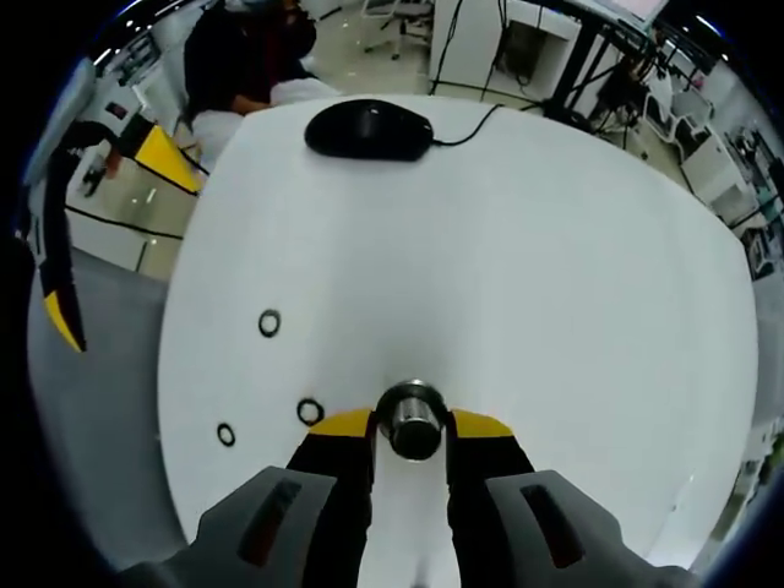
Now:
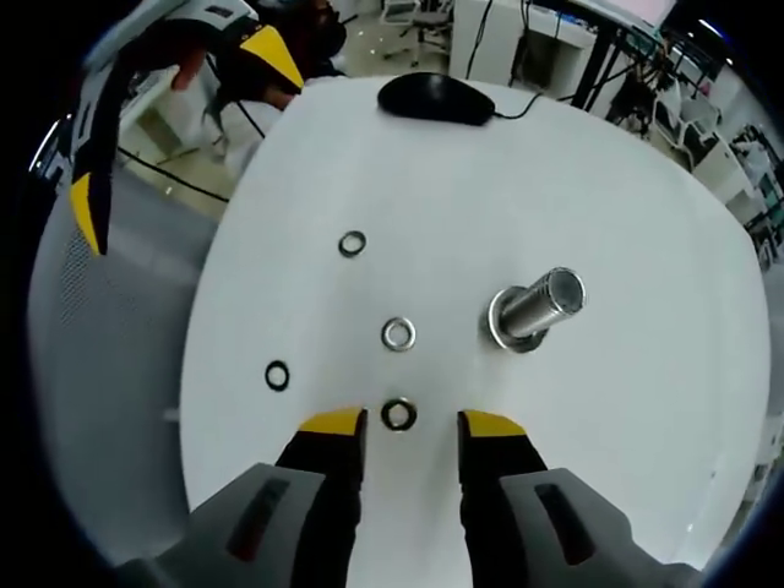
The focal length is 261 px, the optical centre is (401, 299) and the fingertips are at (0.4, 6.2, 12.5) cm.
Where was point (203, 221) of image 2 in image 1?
[156, 284]
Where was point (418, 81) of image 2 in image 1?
[349, 113]
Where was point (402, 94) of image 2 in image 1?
[329, 131]
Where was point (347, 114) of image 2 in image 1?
[275, 155]
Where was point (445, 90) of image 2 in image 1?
[377, 122]
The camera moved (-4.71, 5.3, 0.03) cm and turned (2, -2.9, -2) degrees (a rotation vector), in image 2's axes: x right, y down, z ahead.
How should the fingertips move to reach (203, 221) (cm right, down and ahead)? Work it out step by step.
In image 1: (156, 284)
Lens distortion: too large to triangulate
Depth ≈ 17.2 cm
Right of the camera ≈ -17.4 cm
Down from the camera ≈ -6.9 cm
From the fingertips = (right, down, depth) − fingertips = (-17.4, -6.9, 17.2) − (0.4, 6.2, 12.5) = (-17.8, -13.1, 4.7) cm
Between the fingers? no
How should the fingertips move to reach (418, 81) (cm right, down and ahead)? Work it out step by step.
In image 1: (349, 113)
Lens distortion: too large to triangulate
Depth ≈ 17.8 cm
Right of the camera ≈ 1.5 cm
Down from the camera ≈ -20.2 cm
From the fingertips = (right, down, depth) − fingertips = (1.5, -20.2, 17.8) − (0.4, 6.2, 12.5) = (1.1, -26.4, 5.3) cm
Between the fingers? no
